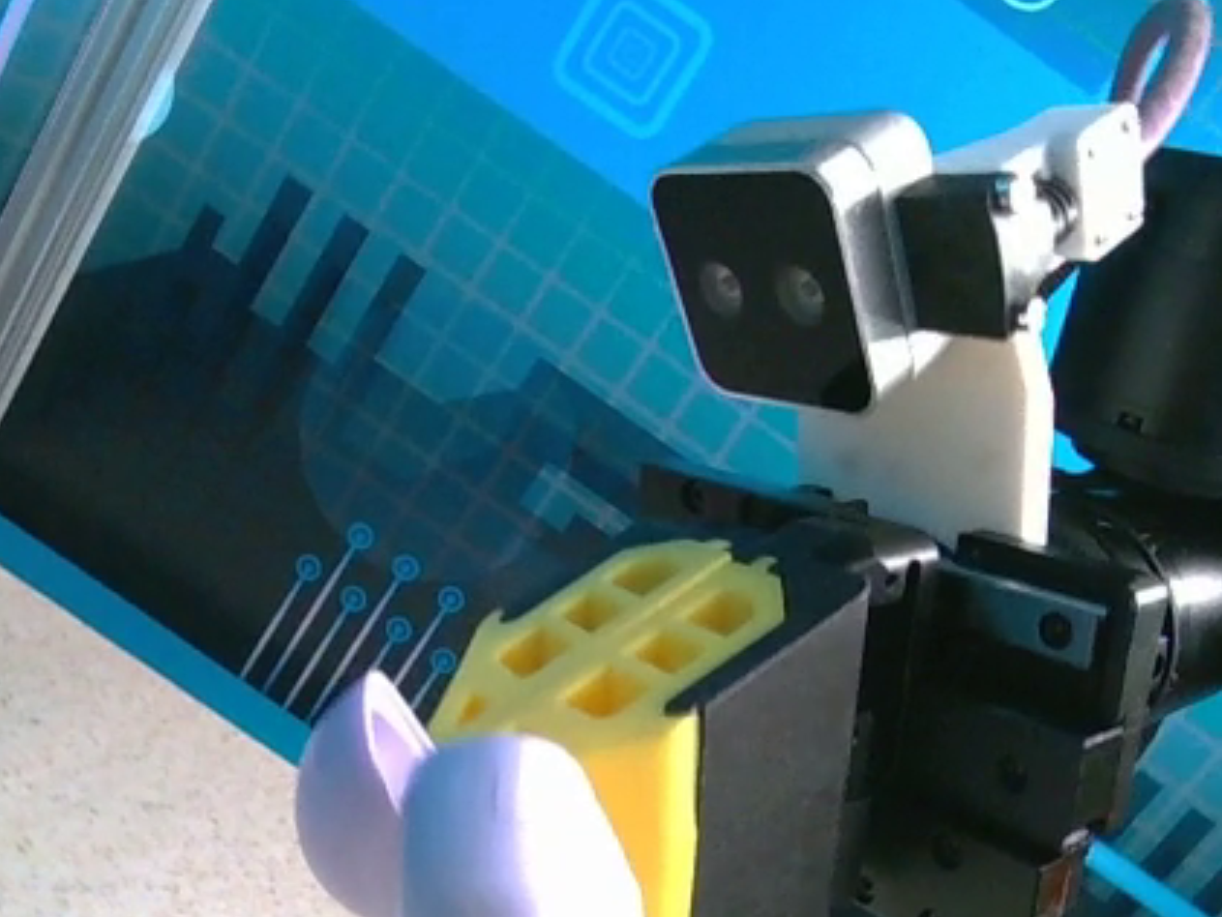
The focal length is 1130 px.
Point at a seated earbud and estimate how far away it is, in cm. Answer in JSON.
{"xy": [370, 741], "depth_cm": 13.5}
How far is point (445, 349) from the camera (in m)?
0.717
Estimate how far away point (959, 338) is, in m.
0.180
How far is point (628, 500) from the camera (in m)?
0.725
